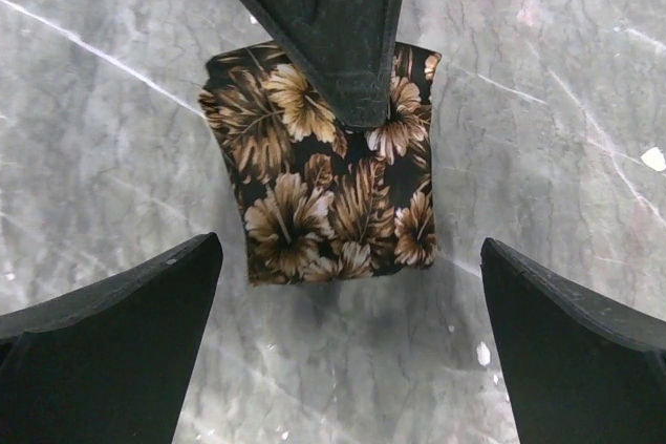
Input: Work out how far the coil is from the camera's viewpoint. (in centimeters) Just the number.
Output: 13.2
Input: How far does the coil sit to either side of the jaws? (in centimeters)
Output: left: 0.5
